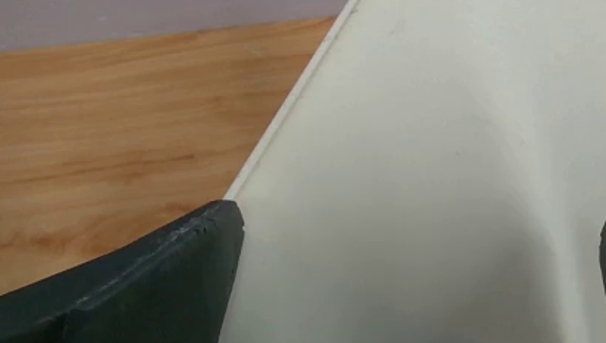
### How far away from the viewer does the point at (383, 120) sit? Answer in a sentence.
In this image, the depth of the point at (383, 120) is roughly 17.4 cm.

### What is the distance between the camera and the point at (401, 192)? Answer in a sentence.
Along the camera's viewing axis, the point at (401, 192) is 16.7 cm out.

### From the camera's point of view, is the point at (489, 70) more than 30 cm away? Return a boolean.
False

